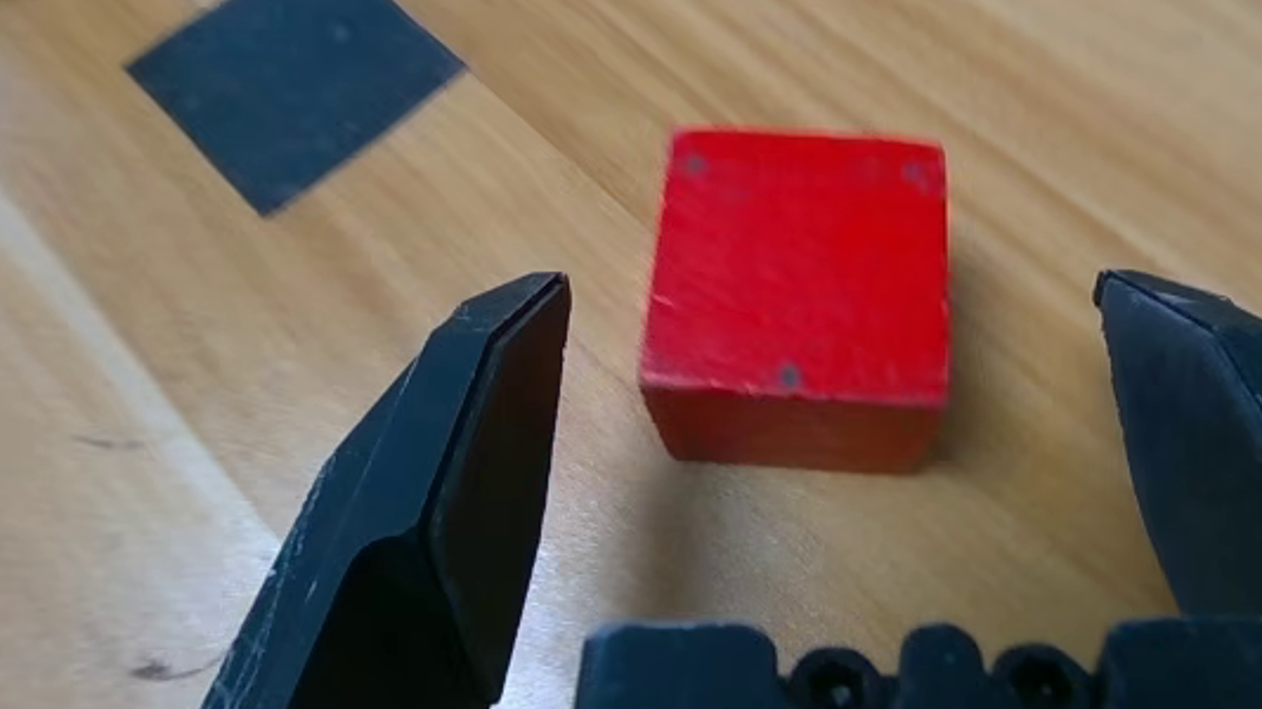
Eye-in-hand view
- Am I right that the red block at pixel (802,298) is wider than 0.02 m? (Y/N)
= Y
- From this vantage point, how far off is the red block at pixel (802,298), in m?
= 0.118
